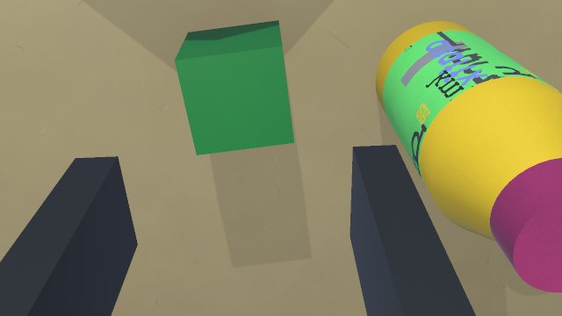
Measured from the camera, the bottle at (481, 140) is 13cm away.
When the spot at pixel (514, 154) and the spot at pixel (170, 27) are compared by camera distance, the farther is the spot at pixel (170, 27).
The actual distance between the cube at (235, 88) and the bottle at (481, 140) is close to 8cm.
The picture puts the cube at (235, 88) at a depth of 17cm.
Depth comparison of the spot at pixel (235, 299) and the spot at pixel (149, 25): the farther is the spot at pixel (235, 299).
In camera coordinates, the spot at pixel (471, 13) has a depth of 20cm.
